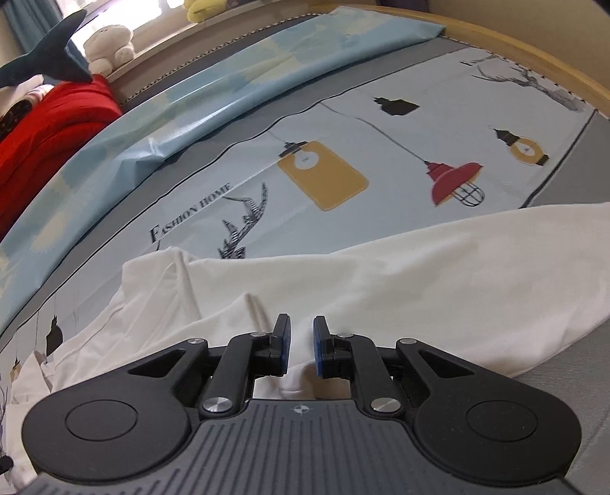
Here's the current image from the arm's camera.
Question: Farther one, the surface at (536, 195) or the surface at (68, 308)?
Answer: surface at (68, 308)

Question: Farther one, the surface at (105, 235) or the surface at (241, 353)?
Answer: surface at (105, 235)

Question: Farther one, the surface at (540, 326) or the surface at (189, 262)?
Answer: surface at (189, 262)

Question: Need depth of the surface at (183, 110) from the camera. Report lengths in m. Round it. Digits only.
Answer: 0.48

Question: For the log: distance between the surface at (241, 353) and the surface at (105, 235), in m? Round it. Digits only.
Answer: 0.41

Question: What is the distance between the surface at (183, 110) and the surface at (189, 262), measured point to point, in m? Round it. Digits only.
Answer: 0.38

